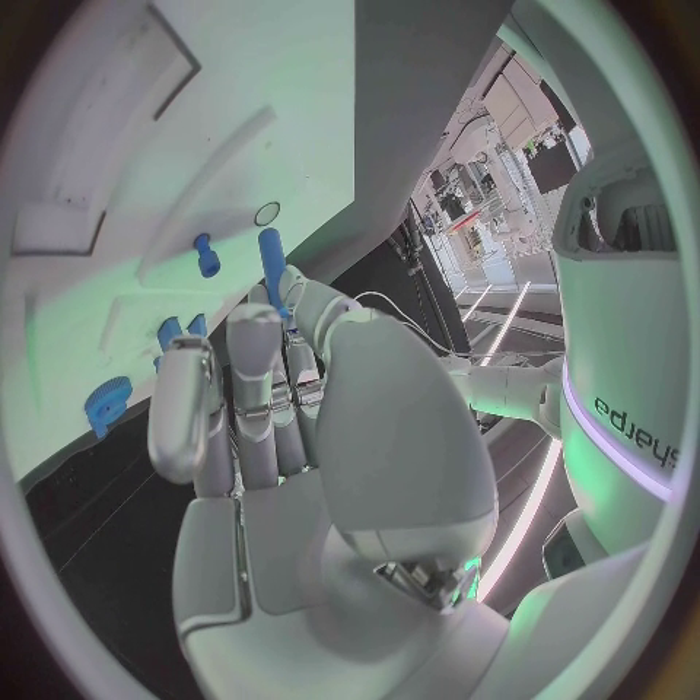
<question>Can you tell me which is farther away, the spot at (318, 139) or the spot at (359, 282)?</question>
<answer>The spot at (359, 282), I'd say.</answer>
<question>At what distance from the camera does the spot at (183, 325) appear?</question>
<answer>Close to 16.3 centimetres.</answer>
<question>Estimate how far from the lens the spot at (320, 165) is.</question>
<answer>About 12.7 centimetres.</answer>
